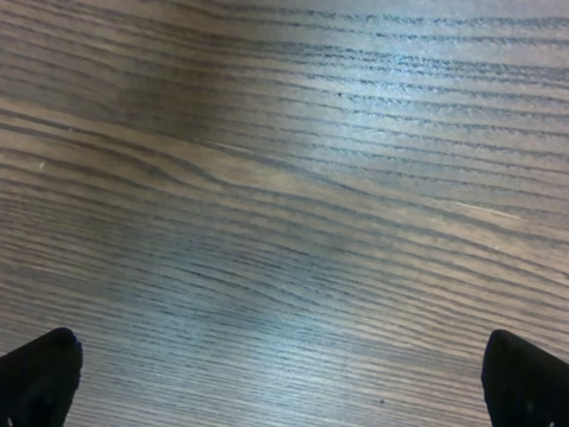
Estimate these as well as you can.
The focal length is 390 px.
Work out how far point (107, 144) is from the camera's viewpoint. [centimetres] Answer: 15.0 centimetres.
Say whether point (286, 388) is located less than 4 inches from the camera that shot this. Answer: No.
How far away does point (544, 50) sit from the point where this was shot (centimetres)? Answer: 14.4 centimetres.
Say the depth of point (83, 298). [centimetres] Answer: 17.1 centimetres.
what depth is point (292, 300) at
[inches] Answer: 6.8 inches.
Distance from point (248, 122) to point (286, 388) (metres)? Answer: 0.129 metres.
